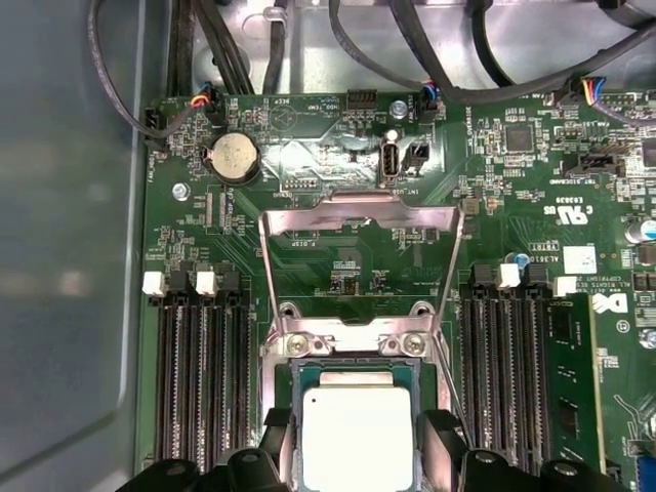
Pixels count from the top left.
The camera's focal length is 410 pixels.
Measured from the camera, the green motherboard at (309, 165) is 17.6 cm away.
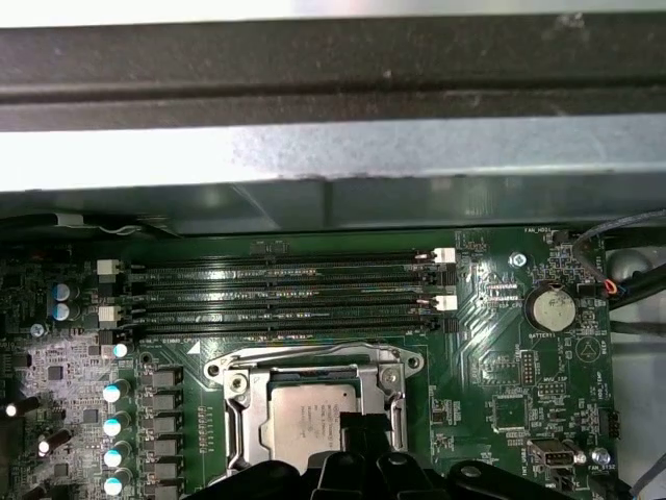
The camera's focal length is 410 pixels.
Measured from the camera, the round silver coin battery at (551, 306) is 19.1 cm away.
